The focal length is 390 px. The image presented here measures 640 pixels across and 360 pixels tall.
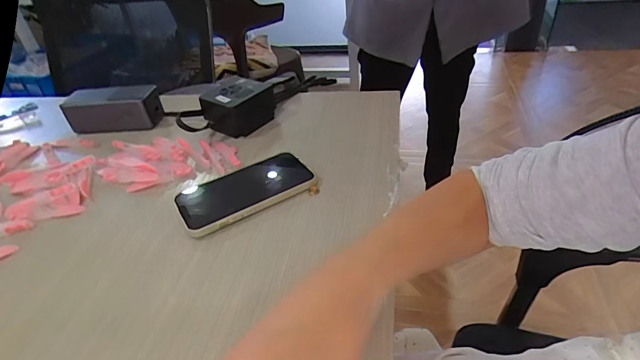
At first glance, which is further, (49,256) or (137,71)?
(137,71)

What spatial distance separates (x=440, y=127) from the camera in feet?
4.918

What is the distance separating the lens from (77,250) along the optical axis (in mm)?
389

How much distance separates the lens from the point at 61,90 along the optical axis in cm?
100.9

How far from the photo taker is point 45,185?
1.464 feet

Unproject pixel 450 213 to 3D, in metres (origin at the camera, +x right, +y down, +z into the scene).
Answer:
(0.104, 0.027, 0.311)

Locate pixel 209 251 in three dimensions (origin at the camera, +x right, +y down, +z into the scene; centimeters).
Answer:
(-10.1, 6.6, 35.5)

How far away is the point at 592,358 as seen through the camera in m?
0.382

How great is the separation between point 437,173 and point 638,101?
1.446 metres

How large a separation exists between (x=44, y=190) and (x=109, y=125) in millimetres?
145

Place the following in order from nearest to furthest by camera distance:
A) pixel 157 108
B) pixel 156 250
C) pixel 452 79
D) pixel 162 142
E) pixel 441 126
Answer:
pixel 156 250, pixel 162 142, pixel 157 108, pixel 452 79, pixel 441 126

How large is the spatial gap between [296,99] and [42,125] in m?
0.414

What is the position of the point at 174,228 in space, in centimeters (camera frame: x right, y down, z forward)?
(-14.2, 4.8, 38.0)

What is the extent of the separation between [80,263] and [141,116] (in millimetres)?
232

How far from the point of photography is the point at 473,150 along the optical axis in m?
1.729

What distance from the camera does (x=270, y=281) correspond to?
0.324 meters

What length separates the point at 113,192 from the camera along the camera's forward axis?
44.3cm

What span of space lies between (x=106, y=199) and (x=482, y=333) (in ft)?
1.835

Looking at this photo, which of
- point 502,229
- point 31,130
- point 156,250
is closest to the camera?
point 502,229

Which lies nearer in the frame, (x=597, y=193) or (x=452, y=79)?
(x=597, y=193)

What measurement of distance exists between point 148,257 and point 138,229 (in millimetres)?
45

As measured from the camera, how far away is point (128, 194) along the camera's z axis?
436 mm

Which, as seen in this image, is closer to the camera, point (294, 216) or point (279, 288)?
point (279, 288)
